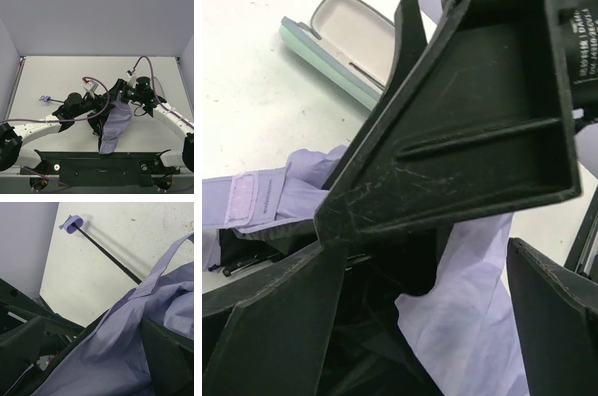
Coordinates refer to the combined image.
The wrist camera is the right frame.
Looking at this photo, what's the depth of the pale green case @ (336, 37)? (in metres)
0.489
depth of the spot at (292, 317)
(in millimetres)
101
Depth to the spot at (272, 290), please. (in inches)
3.5
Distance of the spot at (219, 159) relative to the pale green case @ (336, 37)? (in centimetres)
23.9
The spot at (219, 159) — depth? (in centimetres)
35.6
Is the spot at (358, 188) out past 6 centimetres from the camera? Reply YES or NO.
YES
